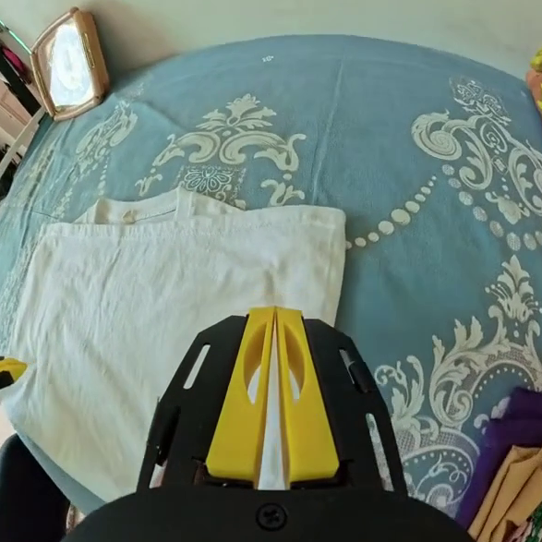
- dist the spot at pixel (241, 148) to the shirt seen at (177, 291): 280 millimetres.
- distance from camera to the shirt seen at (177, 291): 354 millimetres.
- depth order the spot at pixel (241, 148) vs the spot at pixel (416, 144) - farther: The spot at pixel (241, 148).
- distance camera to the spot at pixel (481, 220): 292 millimetres.
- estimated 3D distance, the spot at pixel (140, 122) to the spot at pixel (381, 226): 671 millimetres.
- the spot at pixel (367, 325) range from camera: 281 millimetres.
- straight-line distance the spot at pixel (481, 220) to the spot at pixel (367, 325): 230 millimetres.
